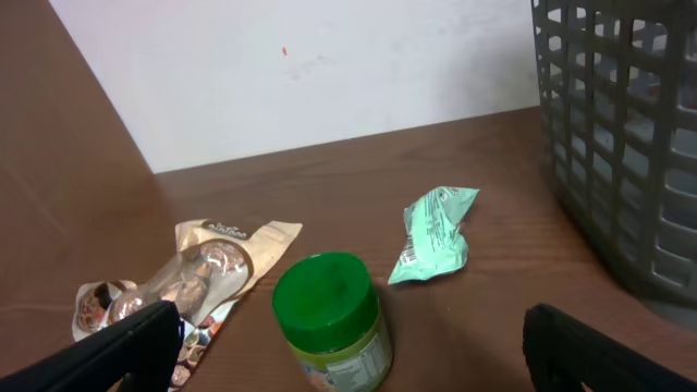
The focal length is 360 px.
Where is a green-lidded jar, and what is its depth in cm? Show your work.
Pixel: (328, 310)
Edges: (289, 342), (380, 308)
Size in the image = sqrt((380 - 289)^2 + (342 - 308)^2) = 97 px
Real size ≈ 6.1 cm
Depth = focal length * real size / size in the image = 360 * 6.1 / 97 = 22.6 cm
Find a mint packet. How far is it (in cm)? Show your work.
Pixel: (433, 254)
Edges: (407, 232), (465, 241)
Size in the image = sqrt((465 - 407)^2 + (241 - 232)^2) = 59 px
Real size ≈ 4.9 cm
Depth = focal length * real size / size in the image = 360 * 4.9 / 59 = 29.9 cm
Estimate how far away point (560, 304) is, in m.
0.268
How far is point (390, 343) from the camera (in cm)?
27.5
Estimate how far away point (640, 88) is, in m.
0.181
